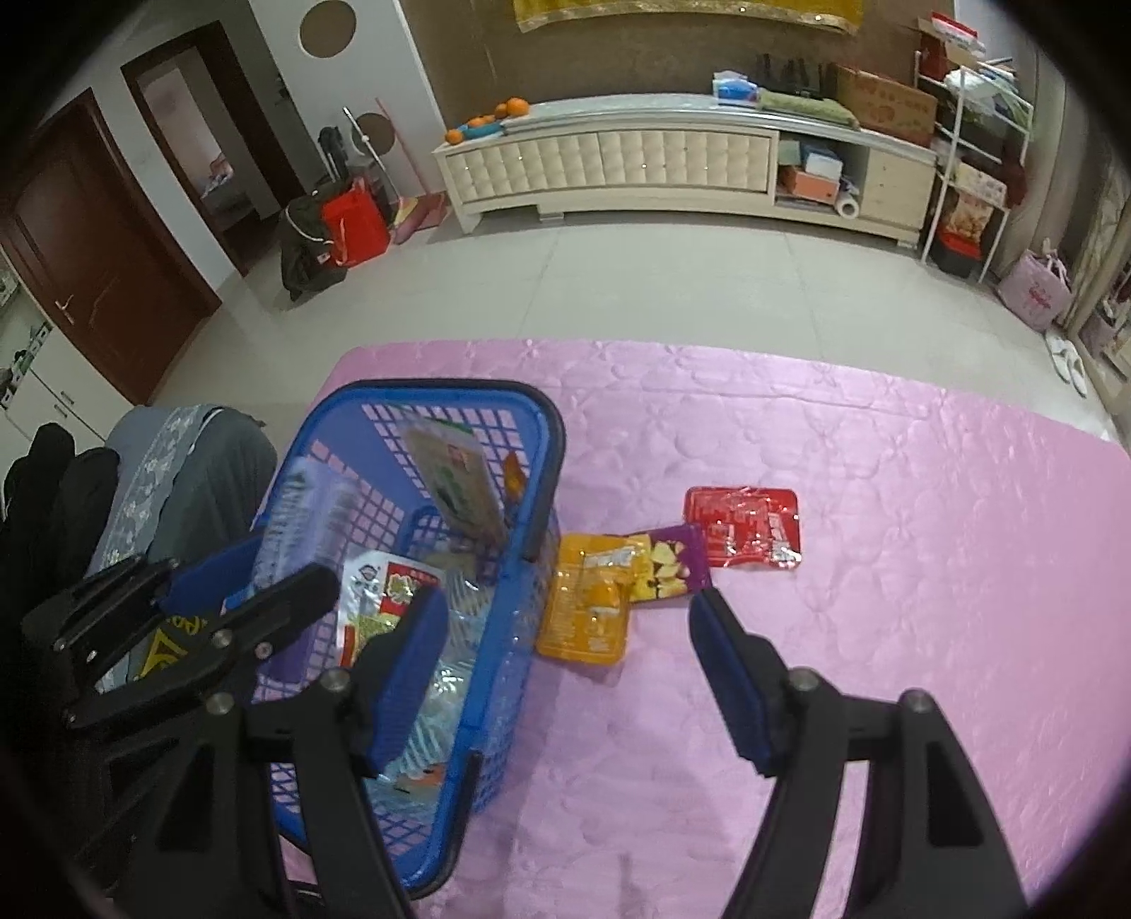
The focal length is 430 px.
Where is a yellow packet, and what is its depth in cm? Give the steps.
Position in the image: (599, 569)
Opposite edges: (579, 661), (610, 536)
Size in the image = √((610 − 579)² + (661 − 536)²) = 129 px
True size ≈ 9.1 cm
Depth = focal length × true size / size in the image = 430 × 9.1 / 129 = 30.3 cm
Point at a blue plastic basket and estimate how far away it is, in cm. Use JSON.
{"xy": [351, 432], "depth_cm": 27.2}
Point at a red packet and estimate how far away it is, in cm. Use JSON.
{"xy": [748, 524], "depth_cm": 29.4}
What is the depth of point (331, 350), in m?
1.248
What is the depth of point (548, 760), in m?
0.245
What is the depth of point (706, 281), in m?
1.066
